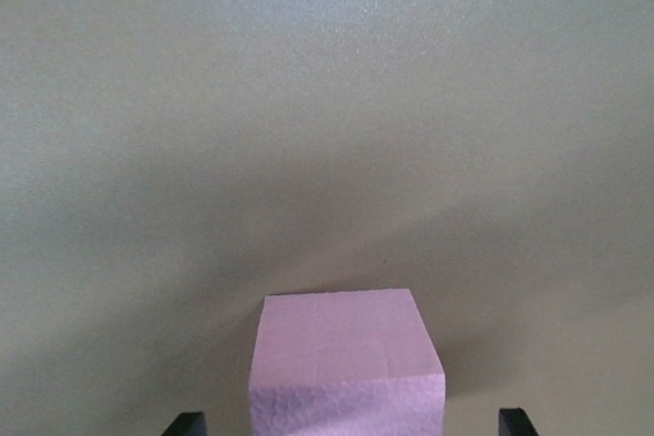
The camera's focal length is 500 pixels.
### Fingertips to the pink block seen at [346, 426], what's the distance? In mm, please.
The pink block seen at [346, 426] sits 17 mm from the gripper's fingertips.

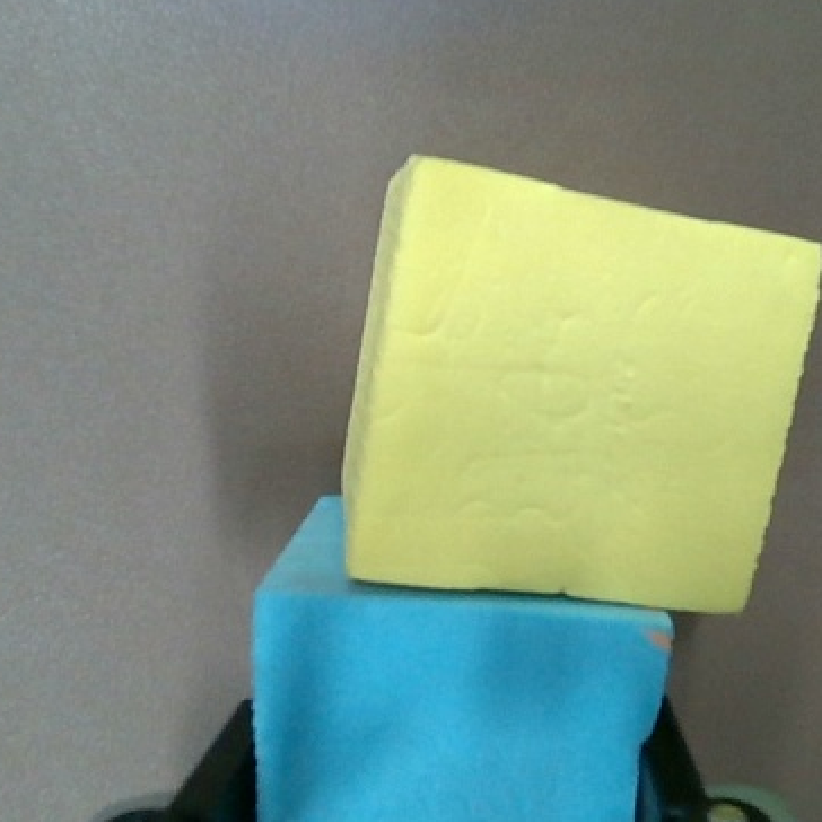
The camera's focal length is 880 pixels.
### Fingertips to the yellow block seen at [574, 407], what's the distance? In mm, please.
The yellow block seen at [574, 407] sits 75 mm from the gripper's fingertips.

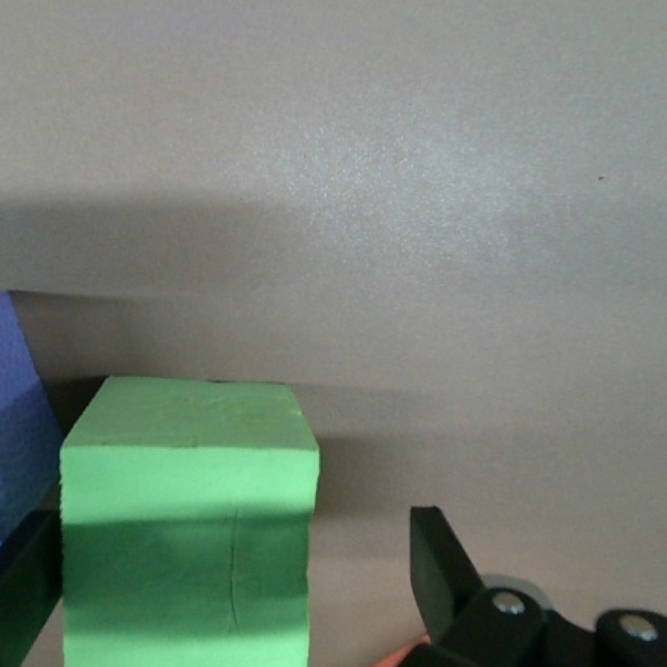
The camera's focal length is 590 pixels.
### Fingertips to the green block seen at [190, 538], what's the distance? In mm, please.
The green block seen at [190, 538] sits 29 mm from the gripper's fingertips.

